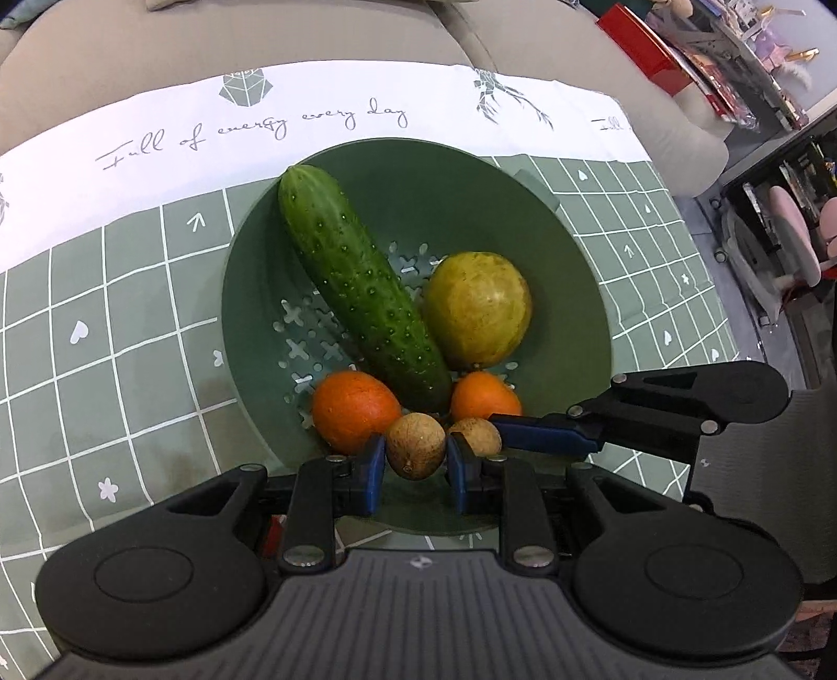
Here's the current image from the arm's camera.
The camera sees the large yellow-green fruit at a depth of 8.0 in.
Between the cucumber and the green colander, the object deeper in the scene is the green colander.
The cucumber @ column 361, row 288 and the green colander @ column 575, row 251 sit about 5.0 in from each other.
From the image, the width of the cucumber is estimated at 1.4 in.
